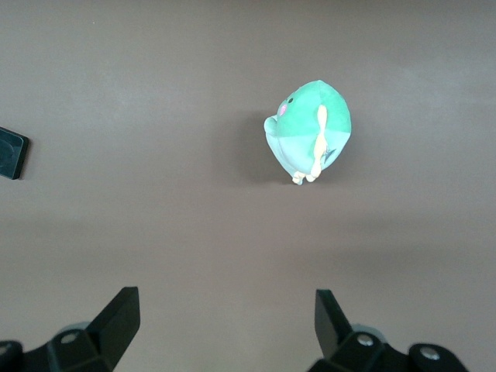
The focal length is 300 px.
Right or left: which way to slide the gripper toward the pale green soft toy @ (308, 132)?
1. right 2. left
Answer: 1.
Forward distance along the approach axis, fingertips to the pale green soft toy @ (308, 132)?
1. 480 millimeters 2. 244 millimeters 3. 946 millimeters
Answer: 2.
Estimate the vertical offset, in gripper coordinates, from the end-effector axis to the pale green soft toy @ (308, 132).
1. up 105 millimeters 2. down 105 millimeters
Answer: 1.
